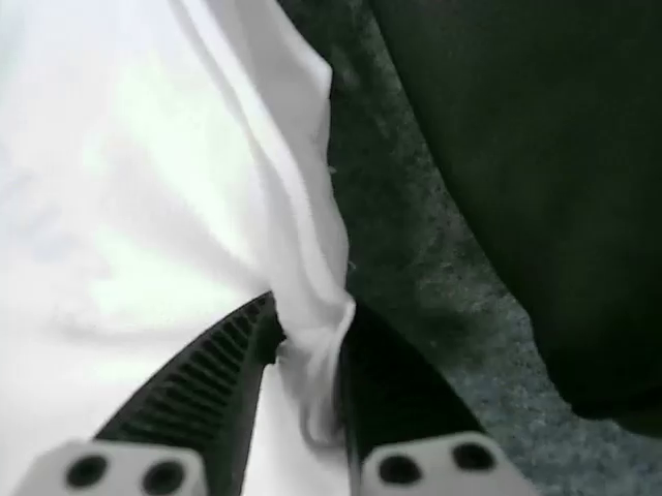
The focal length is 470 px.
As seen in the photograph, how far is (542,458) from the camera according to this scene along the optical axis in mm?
126

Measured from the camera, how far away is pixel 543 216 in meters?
0.110

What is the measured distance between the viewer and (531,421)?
0.408 feet

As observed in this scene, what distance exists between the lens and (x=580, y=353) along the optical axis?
4.59 inches

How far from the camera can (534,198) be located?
0.358ft

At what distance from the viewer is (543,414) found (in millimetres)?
123

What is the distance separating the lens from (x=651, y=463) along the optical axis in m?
0.121

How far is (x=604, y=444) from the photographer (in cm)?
12.2
